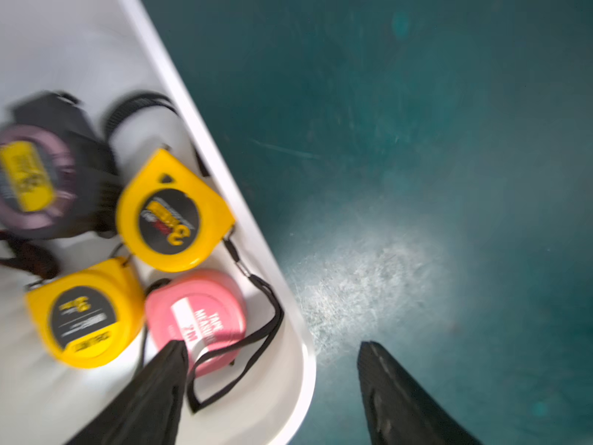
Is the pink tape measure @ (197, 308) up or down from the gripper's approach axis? down
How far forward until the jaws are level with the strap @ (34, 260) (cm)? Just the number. 6.2
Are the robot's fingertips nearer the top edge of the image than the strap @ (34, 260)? Nope
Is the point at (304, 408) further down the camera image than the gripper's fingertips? Yep
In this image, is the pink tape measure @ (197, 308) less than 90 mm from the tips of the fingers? Yep
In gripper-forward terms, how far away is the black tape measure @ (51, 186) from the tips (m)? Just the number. 0.057
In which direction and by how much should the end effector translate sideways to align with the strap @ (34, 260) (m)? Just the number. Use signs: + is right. -0.146
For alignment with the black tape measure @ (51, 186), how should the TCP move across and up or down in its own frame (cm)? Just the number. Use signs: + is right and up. (-11.3, 4.4)
